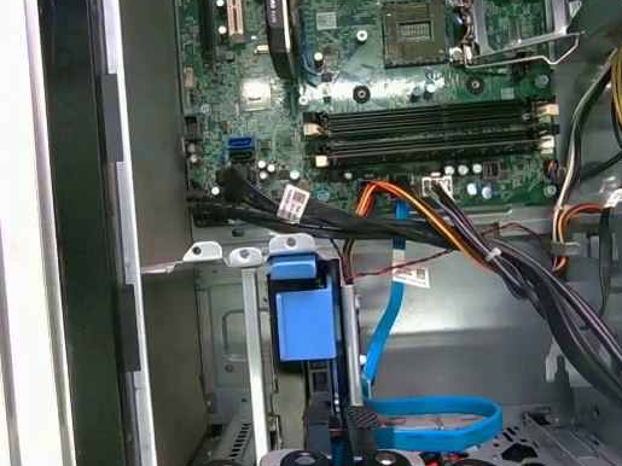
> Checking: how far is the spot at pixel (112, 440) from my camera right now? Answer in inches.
It's roughly 6.5 inches from the lens.
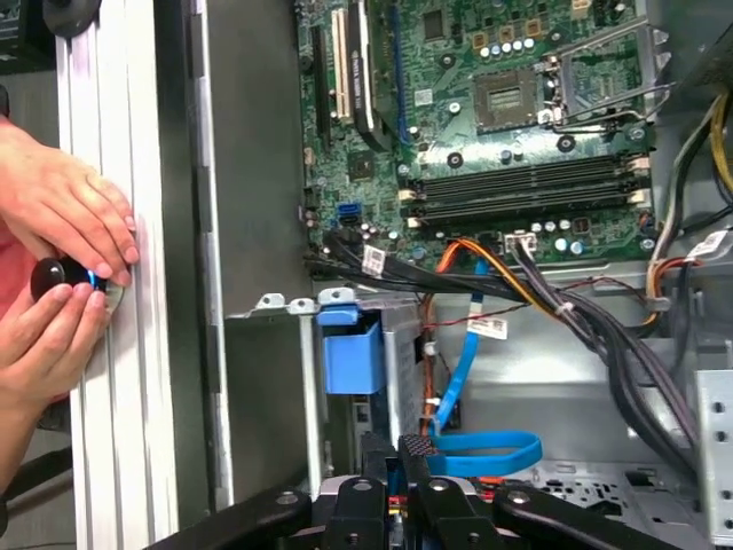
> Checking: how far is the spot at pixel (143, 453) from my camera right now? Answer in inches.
It's roughly 17.3 inches from the lens.
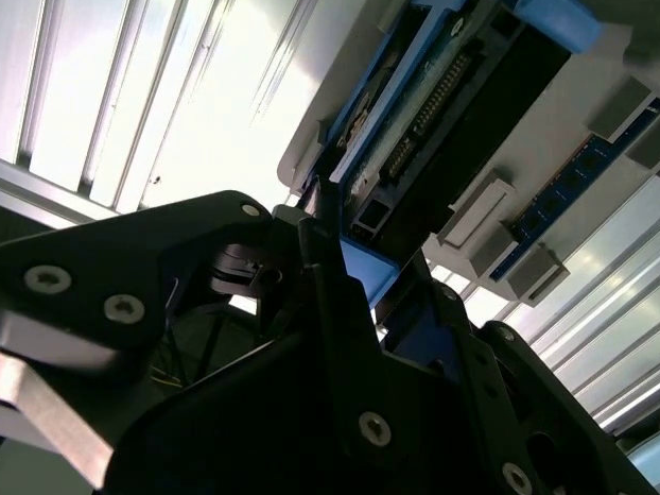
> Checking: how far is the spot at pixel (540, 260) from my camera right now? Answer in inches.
It's roughly 11.4 inches from the lens.
